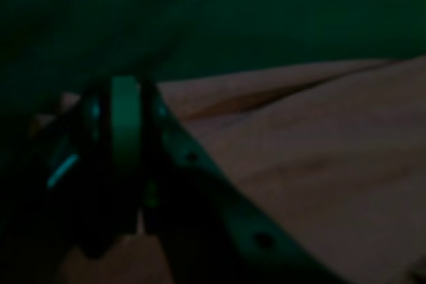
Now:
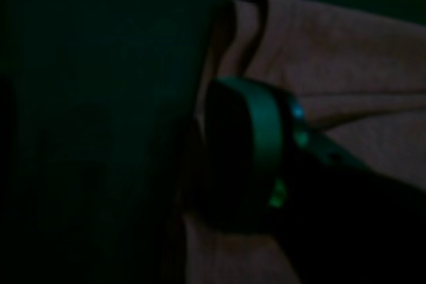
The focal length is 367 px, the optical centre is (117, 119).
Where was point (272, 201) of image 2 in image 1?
moved
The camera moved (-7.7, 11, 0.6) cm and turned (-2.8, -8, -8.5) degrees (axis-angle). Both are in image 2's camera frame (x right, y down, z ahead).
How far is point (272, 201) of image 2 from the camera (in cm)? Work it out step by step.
In image 1: it moved, so can't triangulate
Depth ≈ 8.2 cm
